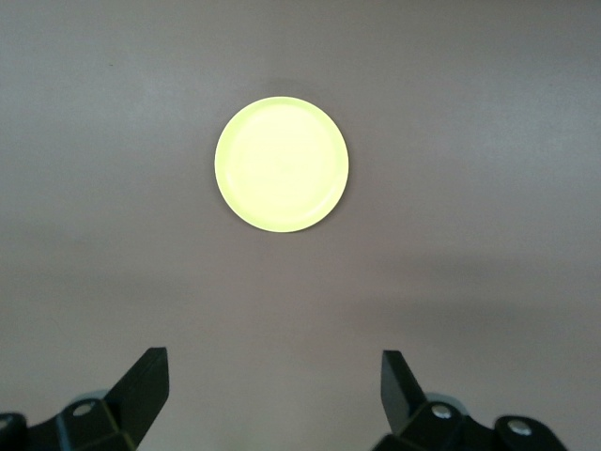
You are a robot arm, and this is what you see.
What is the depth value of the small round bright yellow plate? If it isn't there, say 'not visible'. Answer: about 20.3 inches
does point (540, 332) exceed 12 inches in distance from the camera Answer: yes
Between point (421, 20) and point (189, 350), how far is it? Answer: about 23.2 inches
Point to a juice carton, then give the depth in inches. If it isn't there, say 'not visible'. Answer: not visible
